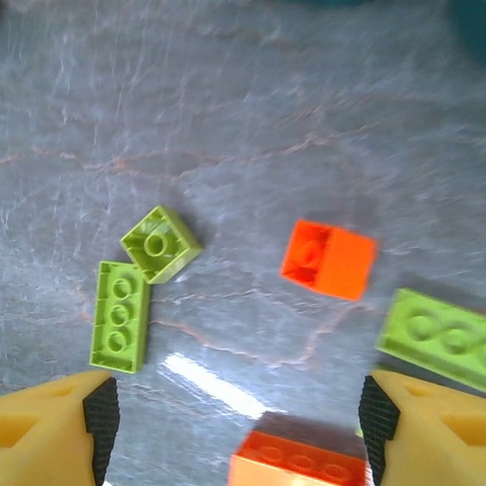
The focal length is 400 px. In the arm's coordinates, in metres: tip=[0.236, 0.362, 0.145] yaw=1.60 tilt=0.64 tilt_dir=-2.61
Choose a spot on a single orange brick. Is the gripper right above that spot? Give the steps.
Single orange brick: at (328, 259)
Spot straight below the gripper: (317, 326)
Offset right in the picture ≈ 0.010 m
Offset up in the picture ≈ 0.035 m
Picture right, in the arm's axes = (cos(yaw), sin(yaw)) = (cos(1.60), sin(1.60)) = (-0.029, 1.000)
Picture up, in the arm's axes = (-sin(yaw), cos(yaw)) = (-1.000, -0.029)
Move = offset right × picture right + offset up × picture up = 0.010 × (-0.029, 1.000) + 0.035 × (-1.000, -0.029) = (-0.035, 0.009) m
Goal = tip + move = (0.236, 0.362) + (-0.035, 0.009) = (0.201, 0.371) m
Length of the move = √((-0.035)² + 0.009²) = 0.036 m
Lined up (within 0.02 m)? 0.036 ≥ 0.02, so no
